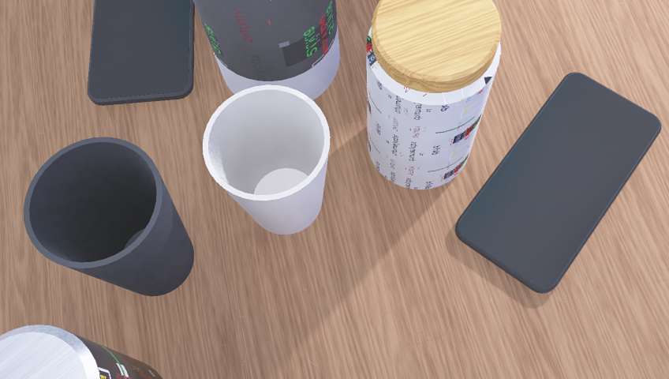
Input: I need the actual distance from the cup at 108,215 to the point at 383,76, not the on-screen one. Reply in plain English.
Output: The 3D distance between the cup at 108,215 and the point at 383,76 comes to 19.2 cm.
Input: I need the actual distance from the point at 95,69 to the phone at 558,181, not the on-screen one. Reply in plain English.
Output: The 3D distance between the point at 95,69 and the phone at 558,181 comes to 33.3 cm.
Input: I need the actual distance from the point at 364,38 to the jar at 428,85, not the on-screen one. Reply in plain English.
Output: The 3D distance between the point at 364,38 and the jar at 428,85 comes to 18.3 cm.
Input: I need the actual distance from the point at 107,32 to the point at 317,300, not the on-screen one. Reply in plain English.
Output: The 3D distance between the point at 107,32 and the point at 317,300 comes to 25.6 cm.
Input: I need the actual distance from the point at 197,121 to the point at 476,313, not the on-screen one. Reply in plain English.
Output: The 3D distance between the point at 197,121 and the point at 476,313 comes to 23.1 cm.
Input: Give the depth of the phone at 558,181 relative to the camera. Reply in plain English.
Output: The z-distance from the camera to the phone at 558,181 is 43.6 cm.
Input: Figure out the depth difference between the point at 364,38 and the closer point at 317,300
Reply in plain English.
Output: The depth of the point at 364,38 exceeds that of the point at 317,300 by 7.1 cm.
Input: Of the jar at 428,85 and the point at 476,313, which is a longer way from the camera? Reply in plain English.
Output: Depth comparison of the jar at 428,85 and the point at 476,313: the farther is the point at 476,313.
